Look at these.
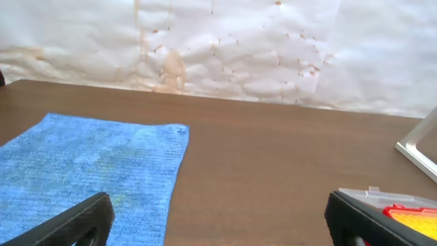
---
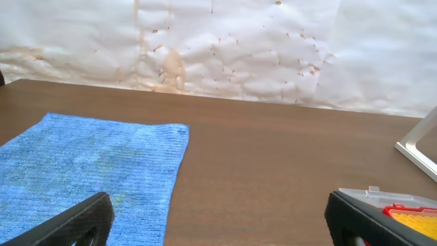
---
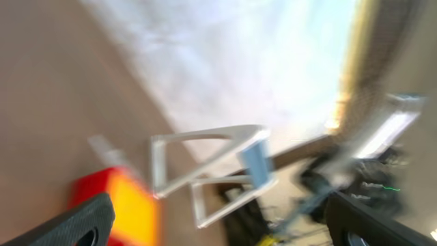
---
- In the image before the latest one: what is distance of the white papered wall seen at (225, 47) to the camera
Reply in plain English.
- 56.3 centimeters, roughly.
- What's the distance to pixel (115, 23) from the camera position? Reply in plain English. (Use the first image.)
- The camera is 54.2 centimeters from pixel (115, 23).
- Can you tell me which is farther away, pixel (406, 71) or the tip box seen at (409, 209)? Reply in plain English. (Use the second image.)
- The farther one is pixel (406, 71).
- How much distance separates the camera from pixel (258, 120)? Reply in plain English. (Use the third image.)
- 91.9 centimeters.
